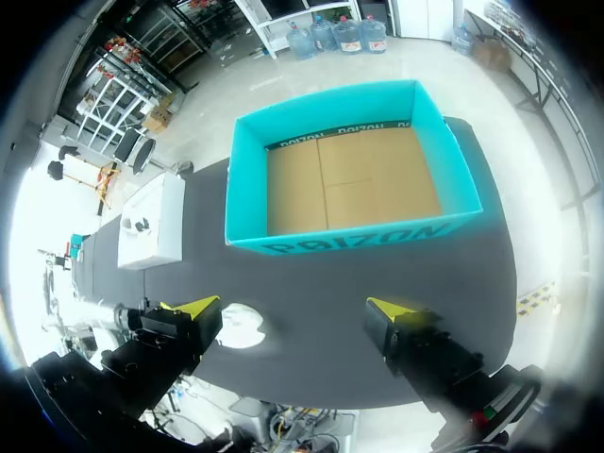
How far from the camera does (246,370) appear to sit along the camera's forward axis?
1.351 feet

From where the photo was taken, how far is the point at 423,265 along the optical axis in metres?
0.34

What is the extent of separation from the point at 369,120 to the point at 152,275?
34.35 inches

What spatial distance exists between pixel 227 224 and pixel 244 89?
2.32 meters

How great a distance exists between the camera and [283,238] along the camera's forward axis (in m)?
0.28

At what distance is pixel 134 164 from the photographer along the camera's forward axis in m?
1.40

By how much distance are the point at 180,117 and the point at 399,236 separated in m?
3.28

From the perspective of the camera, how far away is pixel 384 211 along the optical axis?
1.246 feet

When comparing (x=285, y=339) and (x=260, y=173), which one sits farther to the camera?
(x=260, y=173)

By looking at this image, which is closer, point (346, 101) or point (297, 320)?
point (346, 101)

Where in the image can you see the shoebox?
(349, 237)

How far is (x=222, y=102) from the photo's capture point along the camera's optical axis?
6.485 ft

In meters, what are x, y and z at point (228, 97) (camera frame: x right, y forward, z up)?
(-0.819, 1.953, 1.602)

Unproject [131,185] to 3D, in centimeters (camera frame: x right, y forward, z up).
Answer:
(-275.9, 244.8, 73.2)

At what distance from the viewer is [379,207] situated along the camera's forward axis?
385mm

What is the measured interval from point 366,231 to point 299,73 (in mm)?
2153

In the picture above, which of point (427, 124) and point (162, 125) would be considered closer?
point (427, 124)

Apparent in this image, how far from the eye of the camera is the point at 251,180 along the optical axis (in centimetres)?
41.4
